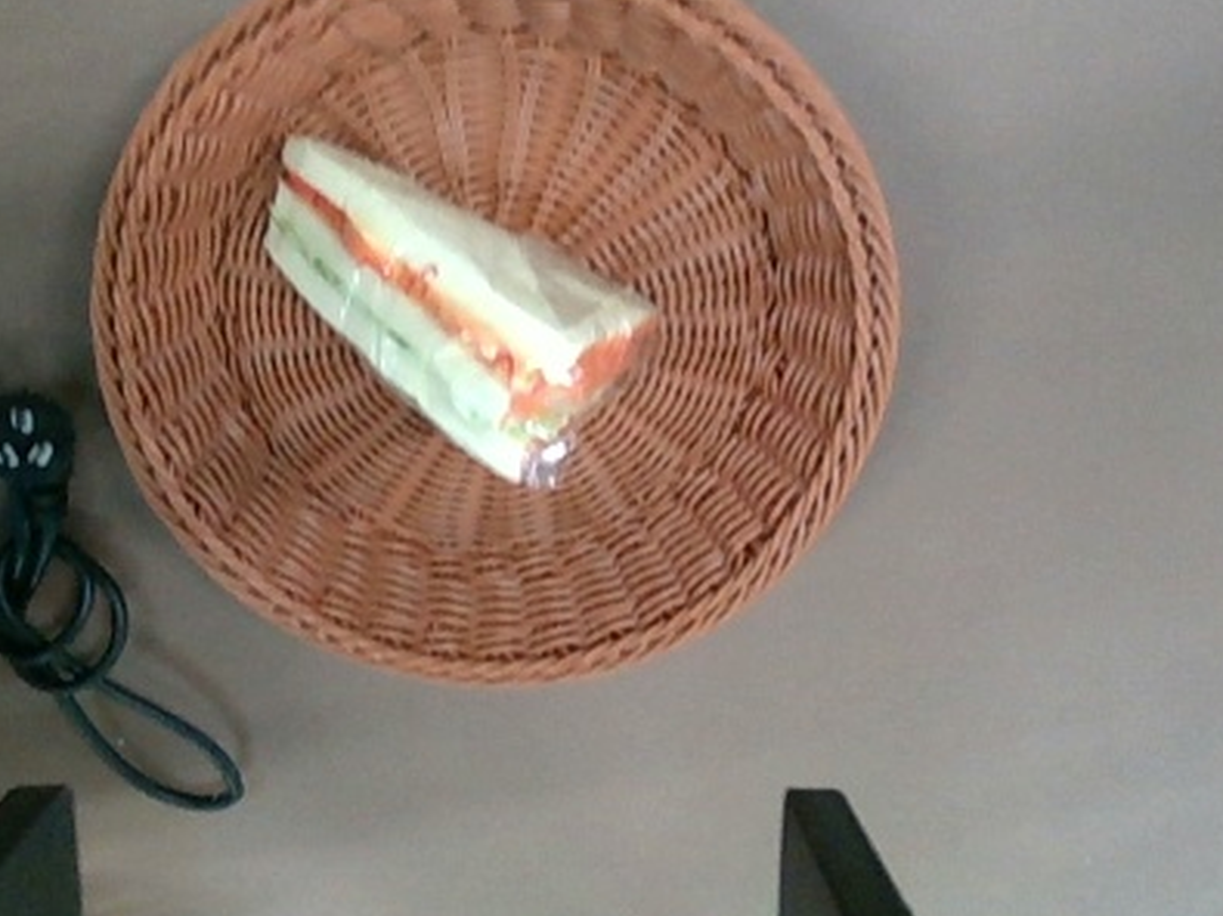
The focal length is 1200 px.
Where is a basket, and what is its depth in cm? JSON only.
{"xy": [769, 468], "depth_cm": 48.3}
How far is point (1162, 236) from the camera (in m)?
0.48
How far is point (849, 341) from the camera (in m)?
0.44
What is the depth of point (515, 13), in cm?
41.6
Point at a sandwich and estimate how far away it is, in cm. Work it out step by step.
Pixel: (450, 304)
Edges: (385, 379), (477, 217)
Span in the image = √((477 − 385)² + (379 − 217)²) = 186 px
Physical span ≈ 6.3 cm
Distance from the camera = focal length × physical span ÷ span in the image = 1200 × 6.3 ÷ 186 = 40.6 cm
